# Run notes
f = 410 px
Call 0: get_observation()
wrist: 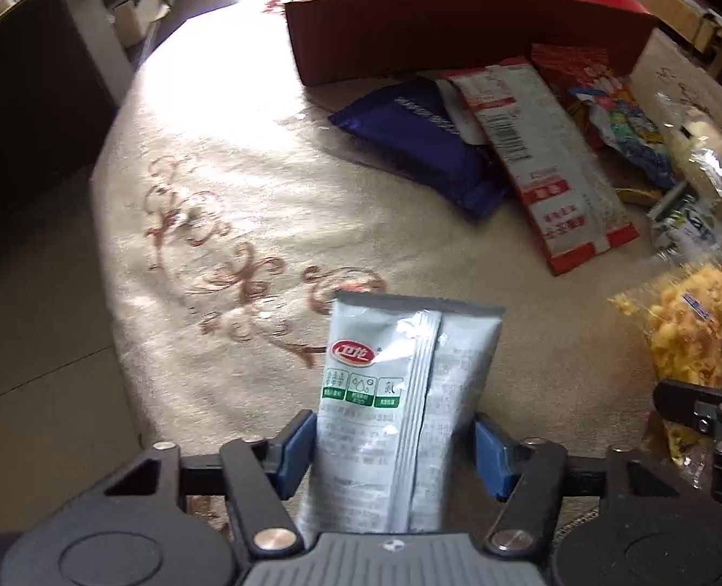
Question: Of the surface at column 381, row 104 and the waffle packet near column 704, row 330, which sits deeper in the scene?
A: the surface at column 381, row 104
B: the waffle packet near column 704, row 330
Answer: A

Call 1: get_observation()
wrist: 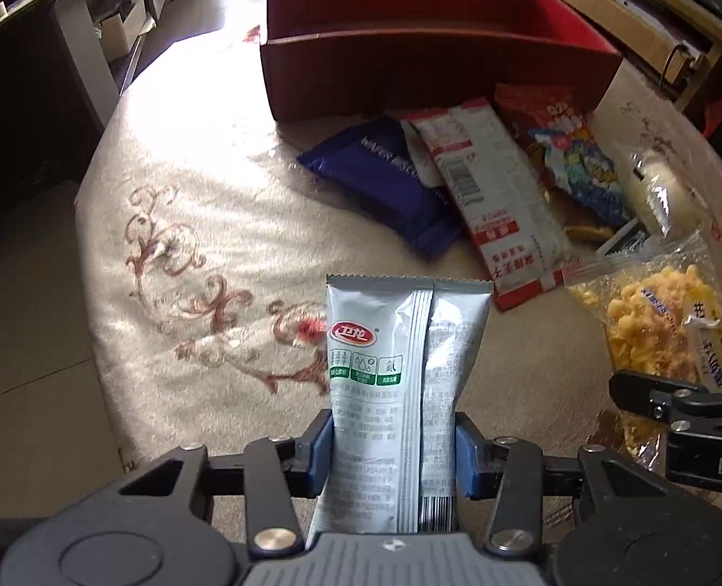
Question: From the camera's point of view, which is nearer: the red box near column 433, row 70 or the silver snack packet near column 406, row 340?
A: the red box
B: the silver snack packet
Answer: B

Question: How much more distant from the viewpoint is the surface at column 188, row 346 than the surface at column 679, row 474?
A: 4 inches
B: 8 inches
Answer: A

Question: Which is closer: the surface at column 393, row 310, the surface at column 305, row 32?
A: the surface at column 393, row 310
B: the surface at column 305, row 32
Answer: A

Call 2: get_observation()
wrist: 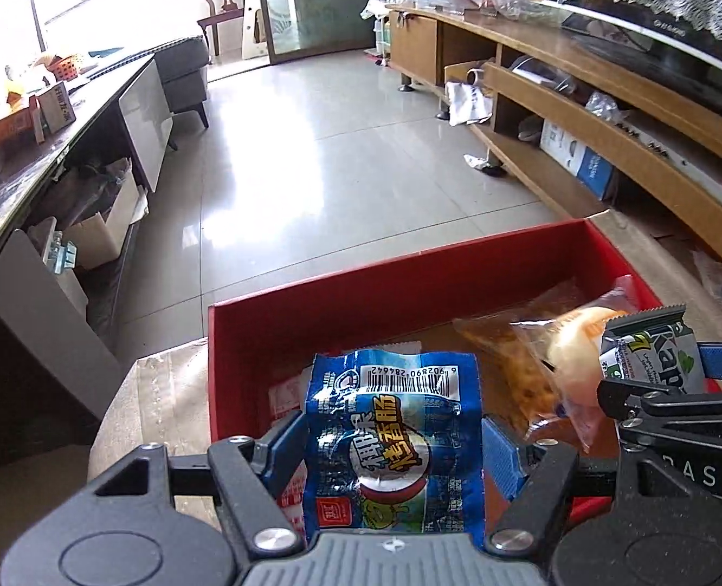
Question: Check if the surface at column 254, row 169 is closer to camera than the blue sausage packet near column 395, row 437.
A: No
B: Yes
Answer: A

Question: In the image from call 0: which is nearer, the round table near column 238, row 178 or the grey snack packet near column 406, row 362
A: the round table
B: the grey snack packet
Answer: B

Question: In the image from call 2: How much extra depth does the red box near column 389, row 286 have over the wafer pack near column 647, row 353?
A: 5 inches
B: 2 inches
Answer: A

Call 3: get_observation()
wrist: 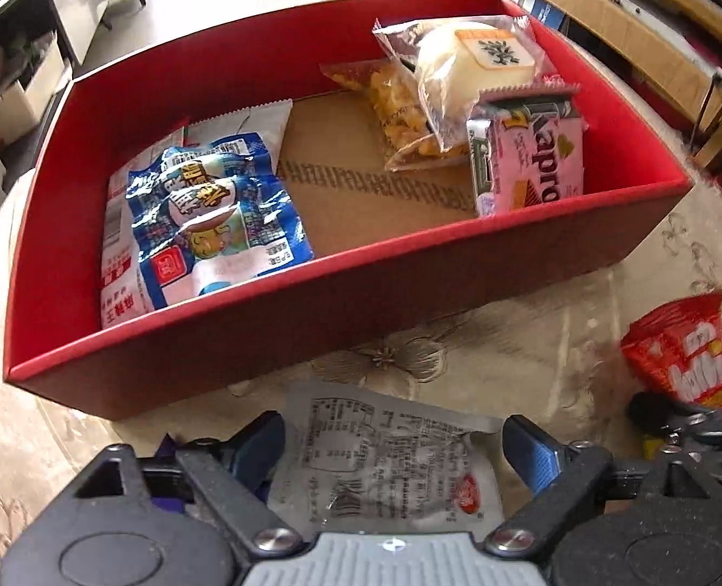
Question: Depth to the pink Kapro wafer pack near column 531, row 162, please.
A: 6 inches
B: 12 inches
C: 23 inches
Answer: A

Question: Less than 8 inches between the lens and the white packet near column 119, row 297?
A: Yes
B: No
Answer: A

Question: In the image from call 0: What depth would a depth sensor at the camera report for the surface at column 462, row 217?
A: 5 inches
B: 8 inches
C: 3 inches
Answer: B

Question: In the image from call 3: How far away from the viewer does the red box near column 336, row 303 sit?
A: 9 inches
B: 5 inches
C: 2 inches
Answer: B

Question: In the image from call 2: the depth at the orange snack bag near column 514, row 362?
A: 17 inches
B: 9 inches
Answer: B

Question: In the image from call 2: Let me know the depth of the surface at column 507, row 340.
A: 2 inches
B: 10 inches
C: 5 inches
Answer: B

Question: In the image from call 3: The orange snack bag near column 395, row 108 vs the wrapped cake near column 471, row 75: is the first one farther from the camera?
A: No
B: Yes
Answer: B

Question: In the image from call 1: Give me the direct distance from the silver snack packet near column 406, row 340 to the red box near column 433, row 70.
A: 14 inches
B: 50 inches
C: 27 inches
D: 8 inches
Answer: D

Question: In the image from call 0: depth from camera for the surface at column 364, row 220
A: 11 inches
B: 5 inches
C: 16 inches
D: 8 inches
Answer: D

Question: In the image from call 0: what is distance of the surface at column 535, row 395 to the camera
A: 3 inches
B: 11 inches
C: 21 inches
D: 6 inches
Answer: D

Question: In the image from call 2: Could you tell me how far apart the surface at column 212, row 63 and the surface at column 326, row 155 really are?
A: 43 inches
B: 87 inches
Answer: B

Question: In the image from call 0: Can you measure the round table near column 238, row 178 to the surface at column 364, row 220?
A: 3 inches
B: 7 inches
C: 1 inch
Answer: A

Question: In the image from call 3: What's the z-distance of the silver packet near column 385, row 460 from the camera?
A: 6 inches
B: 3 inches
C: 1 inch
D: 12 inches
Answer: A

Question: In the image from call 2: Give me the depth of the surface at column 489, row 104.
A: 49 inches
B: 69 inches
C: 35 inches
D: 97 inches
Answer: C

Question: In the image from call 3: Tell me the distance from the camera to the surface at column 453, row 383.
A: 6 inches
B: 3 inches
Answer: A

